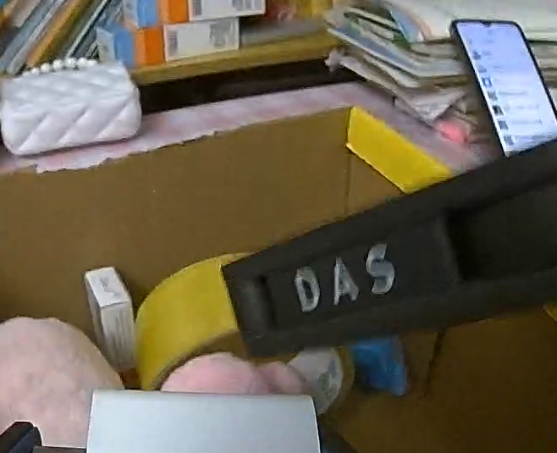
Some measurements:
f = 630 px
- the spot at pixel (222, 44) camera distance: 66 cm.
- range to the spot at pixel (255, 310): 12 cm.
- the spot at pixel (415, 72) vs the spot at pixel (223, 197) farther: The spot at pixel (415, 72).
